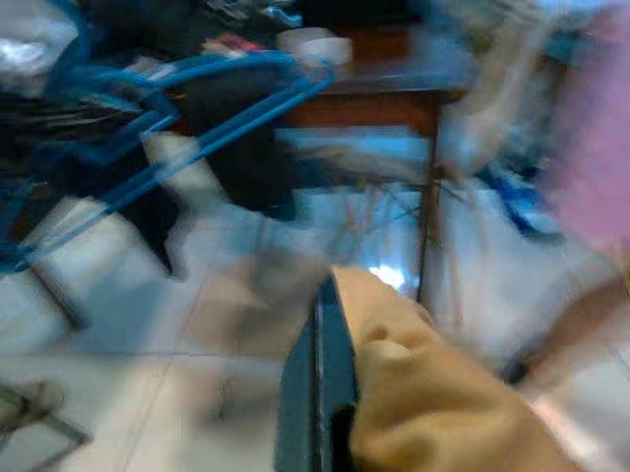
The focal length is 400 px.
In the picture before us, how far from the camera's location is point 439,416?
0.213 ft

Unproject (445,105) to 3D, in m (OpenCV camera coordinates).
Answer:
(0.201, -0.194, 0.616)

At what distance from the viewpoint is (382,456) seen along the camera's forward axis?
0.063 metres

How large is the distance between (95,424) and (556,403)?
1.034m

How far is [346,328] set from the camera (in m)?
0.085

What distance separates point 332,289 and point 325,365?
2.5 centimetres

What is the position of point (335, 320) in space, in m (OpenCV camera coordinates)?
(0.004, 0.019, 0.086)

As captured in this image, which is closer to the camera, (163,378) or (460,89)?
(460,89)

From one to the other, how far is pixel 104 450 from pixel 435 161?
92.8 cm

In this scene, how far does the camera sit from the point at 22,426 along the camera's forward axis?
0.939 meters

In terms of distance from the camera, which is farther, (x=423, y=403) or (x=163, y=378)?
(x=163, y=378)

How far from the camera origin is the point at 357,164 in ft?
2.805

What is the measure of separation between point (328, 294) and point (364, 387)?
2.8 centimetres

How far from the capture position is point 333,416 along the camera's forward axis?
0.216ft

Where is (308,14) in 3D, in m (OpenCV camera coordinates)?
(-0.015, -0.473, 0.867)

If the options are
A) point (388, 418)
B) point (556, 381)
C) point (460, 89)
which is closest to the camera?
point (388, 418)

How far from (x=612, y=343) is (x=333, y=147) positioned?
2.517 feet

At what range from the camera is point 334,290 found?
3.80 inches

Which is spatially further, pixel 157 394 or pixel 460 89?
pixel 157 394

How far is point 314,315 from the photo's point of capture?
87 millimetres

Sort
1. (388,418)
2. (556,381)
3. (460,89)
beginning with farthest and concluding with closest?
(556,381) → (460,89) → (388,418)

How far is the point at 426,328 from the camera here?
8.3 centimetres

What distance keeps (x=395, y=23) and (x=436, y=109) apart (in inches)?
14.89
